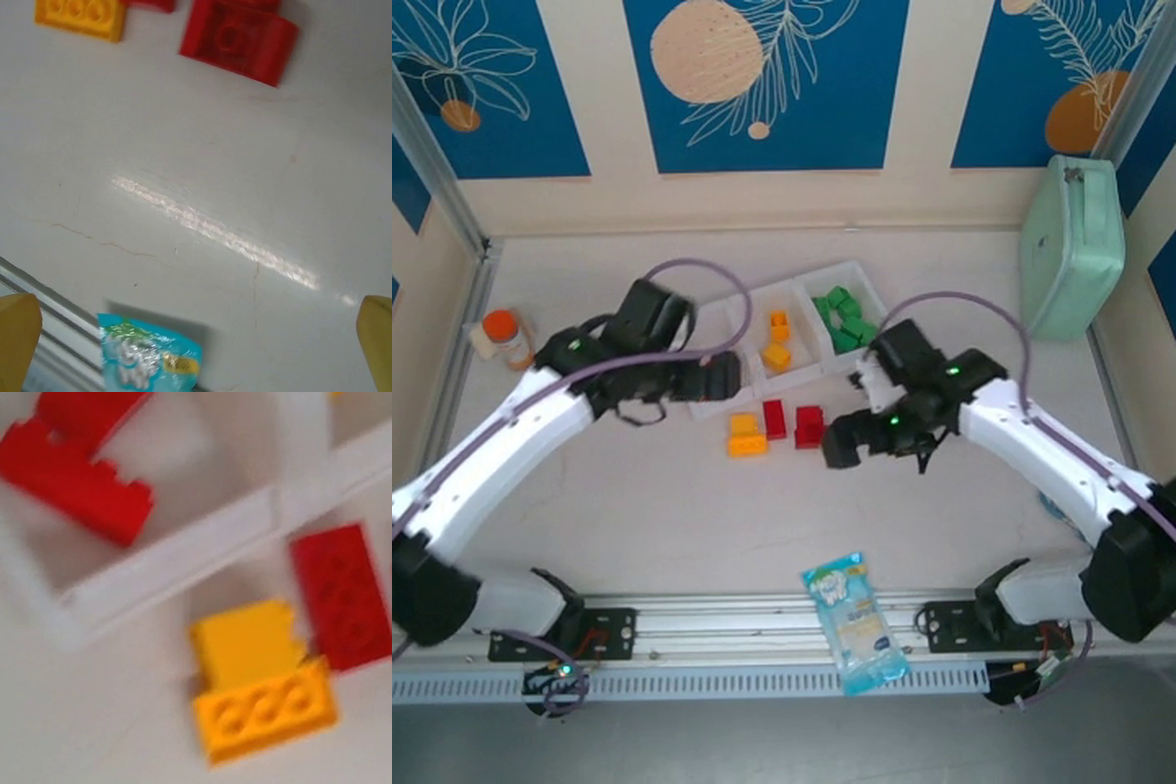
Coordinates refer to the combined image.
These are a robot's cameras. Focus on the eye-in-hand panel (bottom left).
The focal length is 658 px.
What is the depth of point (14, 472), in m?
0.258
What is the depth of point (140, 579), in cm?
26.0
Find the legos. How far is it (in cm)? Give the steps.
Pixel: (342, 596)
Opposite edges: (323, 531), (361, 666)
Apparent size = √((361 − 323)² + (666 − 531)²) = 140 px
Physical size ≈ 6.3 cm
Depth = focal length × physical size ÷ apparent size = 658 × 6.3 ÷ 140 = 29.6 cm
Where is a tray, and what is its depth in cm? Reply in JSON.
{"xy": [157, 559], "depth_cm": 26.0}
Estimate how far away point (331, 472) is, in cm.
27.7
